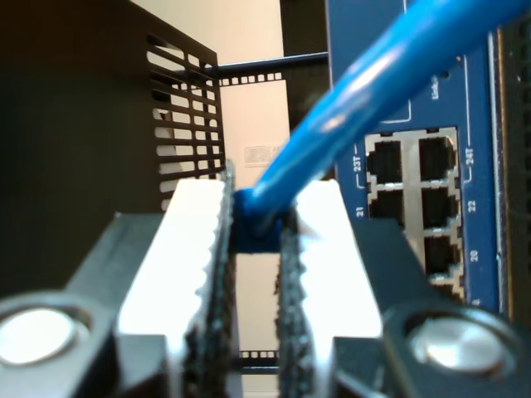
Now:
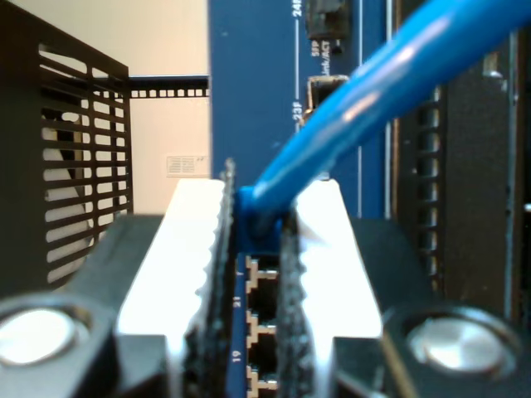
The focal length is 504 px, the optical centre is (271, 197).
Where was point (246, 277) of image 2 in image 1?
[366, 191]
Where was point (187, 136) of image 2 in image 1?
[262, 126]
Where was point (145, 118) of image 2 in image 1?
[222, 112]
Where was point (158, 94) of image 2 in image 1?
[239, 80]
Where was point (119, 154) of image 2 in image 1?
[212, 134]
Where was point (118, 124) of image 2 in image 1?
[210, 107]
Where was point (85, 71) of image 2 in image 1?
[181, 57]
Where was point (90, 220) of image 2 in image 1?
hidden
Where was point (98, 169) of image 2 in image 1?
[197, 147]
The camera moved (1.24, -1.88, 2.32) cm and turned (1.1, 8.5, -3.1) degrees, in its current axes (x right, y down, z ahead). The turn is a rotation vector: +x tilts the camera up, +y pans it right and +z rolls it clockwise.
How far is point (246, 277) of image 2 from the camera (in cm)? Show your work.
Match in image 1: (366, 191)
Lens distortion: small
With the camera's turn undone = (366, 191) rotated by (-1.1, -8.5, 3.1) degrees = (290, 204)
Disparity in y = 204 - 277 = -73 px
Pixels from centre = 204 - 197 = 7 px
Depth = (focal length · move down - pixels from centre · move ahead) / disparity = (504 · (-1.88) - 7 · 2.32) / (-73) = (-947.52 - 16.24) / (-73) = -963.76 / (-73) = 13.2 cm
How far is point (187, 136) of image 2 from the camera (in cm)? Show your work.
Match in image 1: (262, 126)
Lens distortion: small
With the camera's turn undone = (262, 126) rotated by (-1.1, -8.5, 3.1) degrees = (190, 133)
Disparity in x = 190 - 187 = 3 px, too small to triangulate
Depth ≈ 234.9 cm
